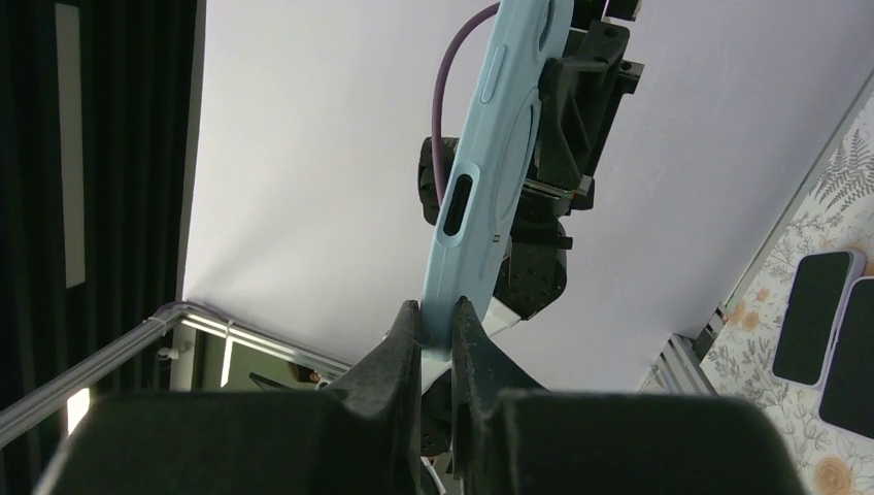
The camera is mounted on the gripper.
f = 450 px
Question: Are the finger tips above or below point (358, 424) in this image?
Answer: Above

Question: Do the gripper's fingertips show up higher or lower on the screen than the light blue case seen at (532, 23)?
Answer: Lower

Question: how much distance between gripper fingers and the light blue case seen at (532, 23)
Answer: About 9.5 cm

